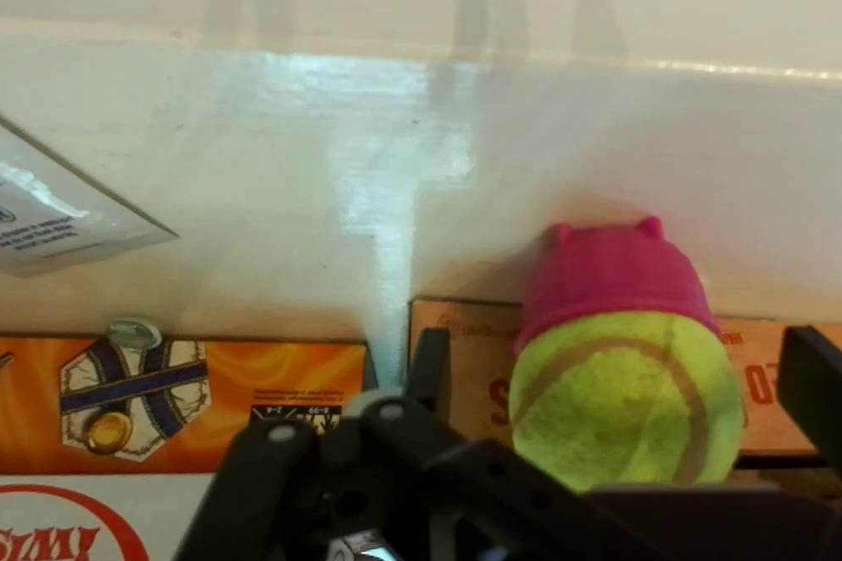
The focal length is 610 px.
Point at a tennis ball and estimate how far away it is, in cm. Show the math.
Pixel: (625, 401)
Endpoints: (509, 407), (741, 392)
Apparent span = sqrt((741 - 509)^2 + (407 - 392)^2) = 232 px
Physical span ≈ 6.0 cm
Depth = focal length * physical span / apparent span = 610 * 6.0 / 232 = 15.8 cm
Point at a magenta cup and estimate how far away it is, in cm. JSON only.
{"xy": [615, 270], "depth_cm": 16.3}
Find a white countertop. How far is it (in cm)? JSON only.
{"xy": [282, 253], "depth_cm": 19.2}
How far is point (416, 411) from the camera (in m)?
0.12
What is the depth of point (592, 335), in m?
0.15
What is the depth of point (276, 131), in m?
0.14
